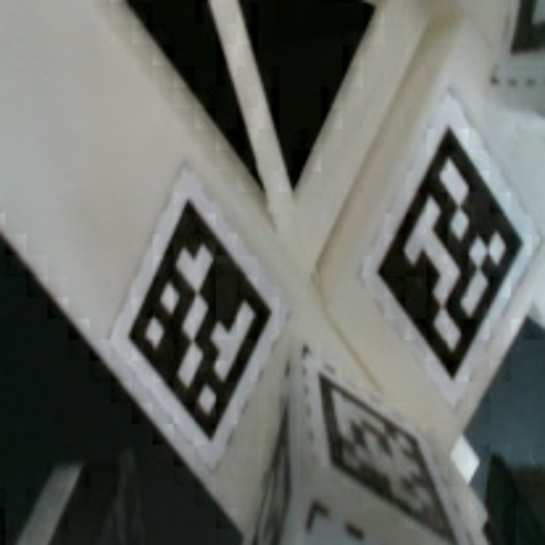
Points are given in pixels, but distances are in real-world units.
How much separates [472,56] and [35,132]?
77 millimetres

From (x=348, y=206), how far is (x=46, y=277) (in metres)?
0.058

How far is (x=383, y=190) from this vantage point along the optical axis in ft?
0.252

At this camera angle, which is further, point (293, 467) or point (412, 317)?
point (412, 317)

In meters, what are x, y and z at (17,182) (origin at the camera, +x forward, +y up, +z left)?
(0.076, 0.009, 0.046)

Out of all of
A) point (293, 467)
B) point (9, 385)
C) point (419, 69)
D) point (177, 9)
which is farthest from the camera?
point (9, 385)

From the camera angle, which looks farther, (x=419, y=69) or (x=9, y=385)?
(x=9, y=385)

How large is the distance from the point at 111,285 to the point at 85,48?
0.078 ft

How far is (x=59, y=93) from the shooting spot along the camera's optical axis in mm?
73

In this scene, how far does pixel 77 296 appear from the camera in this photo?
7.9 centimetres

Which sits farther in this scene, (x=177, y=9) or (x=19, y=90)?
(x=177, y=9)

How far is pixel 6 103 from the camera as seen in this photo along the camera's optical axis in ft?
0.242

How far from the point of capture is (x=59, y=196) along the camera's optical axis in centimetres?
7.6

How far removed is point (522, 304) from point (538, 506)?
0.022m

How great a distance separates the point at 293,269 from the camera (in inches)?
3.15

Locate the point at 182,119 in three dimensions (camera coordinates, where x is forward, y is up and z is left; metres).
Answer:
(0.075, 0.015, 0.016)

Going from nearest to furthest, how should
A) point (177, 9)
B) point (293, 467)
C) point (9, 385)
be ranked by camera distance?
point (293, 467)
point (177, 9)
point (9, 385)

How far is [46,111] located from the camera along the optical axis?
74 mm

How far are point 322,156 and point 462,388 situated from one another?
0.038 metres

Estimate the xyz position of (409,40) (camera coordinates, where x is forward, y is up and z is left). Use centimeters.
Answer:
(8.1, 2.5, -2.7)

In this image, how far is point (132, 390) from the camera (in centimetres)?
8.1

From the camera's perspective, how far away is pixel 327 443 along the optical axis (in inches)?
2.36

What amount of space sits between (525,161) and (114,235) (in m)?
0.075
